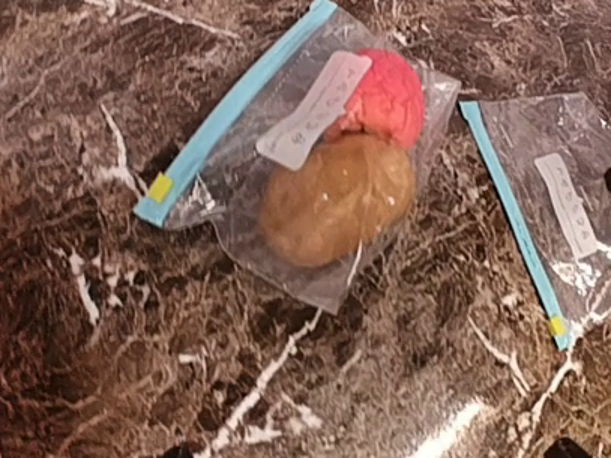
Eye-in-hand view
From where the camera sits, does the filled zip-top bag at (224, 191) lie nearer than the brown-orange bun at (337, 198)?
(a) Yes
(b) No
(b)
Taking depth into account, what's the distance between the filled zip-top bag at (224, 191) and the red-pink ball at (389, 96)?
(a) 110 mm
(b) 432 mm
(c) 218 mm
(a)
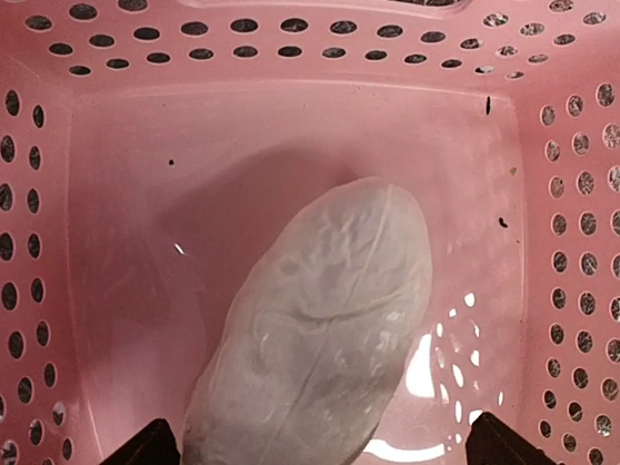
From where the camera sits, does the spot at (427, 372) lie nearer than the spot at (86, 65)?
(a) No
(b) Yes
(a)
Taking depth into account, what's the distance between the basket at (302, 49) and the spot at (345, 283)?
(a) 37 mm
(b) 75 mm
(b)
